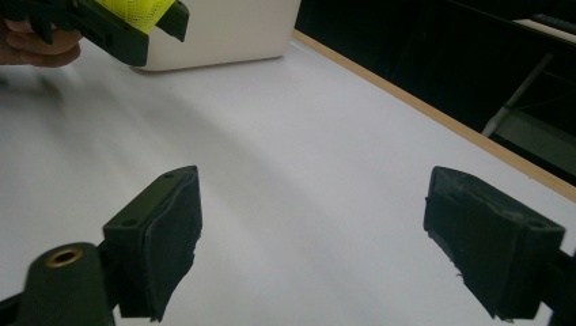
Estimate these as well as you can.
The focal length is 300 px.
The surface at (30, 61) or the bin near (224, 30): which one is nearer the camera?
The nearer one is the surface at (30, 61).

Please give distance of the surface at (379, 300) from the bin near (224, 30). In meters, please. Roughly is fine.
Roughly 0.33 m in a straight line.

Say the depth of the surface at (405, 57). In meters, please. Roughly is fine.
1.43 m.

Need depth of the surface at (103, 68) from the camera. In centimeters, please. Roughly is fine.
It's roughly 32 cm from the lens.

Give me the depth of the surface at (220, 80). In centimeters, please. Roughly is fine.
That's 36 cm.

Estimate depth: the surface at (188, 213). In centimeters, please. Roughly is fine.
8 cm from the camera.

